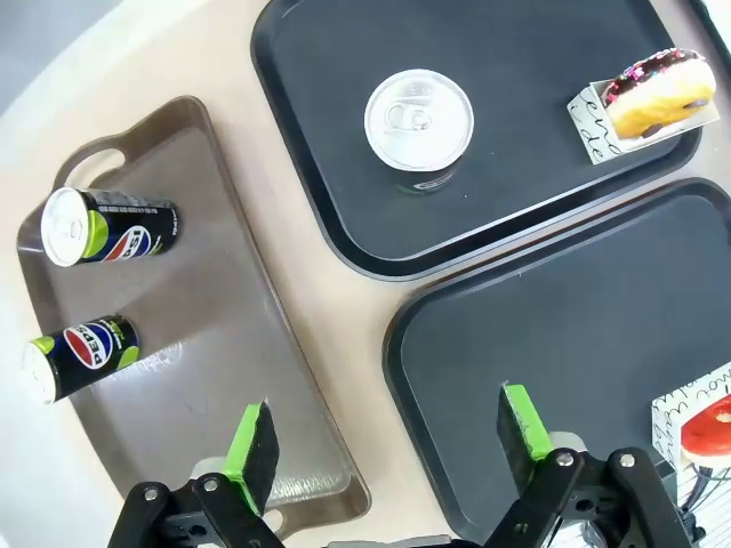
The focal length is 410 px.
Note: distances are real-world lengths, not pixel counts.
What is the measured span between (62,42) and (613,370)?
0.667m

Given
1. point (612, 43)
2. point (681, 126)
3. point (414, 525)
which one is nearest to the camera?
point (681, 126)

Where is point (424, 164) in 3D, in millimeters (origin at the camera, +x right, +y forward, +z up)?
(24, 186, 61)

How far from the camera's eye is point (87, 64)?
31.1 centimetres

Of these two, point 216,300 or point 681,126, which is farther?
point 216,300

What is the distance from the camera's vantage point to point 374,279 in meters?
0.314

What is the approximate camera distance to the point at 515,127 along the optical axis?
283 mm

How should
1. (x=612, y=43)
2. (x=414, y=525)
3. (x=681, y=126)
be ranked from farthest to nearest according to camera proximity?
(x=414, y=525) → (x=612, y=43) → (x=681, y=126)

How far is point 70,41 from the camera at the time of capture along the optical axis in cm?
30.9

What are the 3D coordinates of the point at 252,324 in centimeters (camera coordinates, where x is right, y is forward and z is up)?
(-10.0, 33.0, -2.4)

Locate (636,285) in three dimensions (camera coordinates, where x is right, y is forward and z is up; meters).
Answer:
(0.215, 0.291, 0.008)

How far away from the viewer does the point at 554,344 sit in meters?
0.306

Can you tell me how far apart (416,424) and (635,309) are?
20.7 centimetres

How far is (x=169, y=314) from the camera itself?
1.110ft

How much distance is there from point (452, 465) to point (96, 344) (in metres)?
0.320

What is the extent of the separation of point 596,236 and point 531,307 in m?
0.077

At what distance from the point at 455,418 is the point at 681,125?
11.21 inches

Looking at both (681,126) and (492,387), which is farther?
(492,387)

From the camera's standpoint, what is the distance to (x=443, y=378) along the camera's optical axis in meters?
0.321

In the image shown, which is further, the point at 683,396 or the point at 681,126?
the point at 683,396

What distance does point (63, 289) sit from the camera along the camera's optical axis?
35.2cm

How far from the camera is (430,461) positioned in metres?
0.331

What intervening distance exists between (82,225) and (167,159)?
5.10 inches
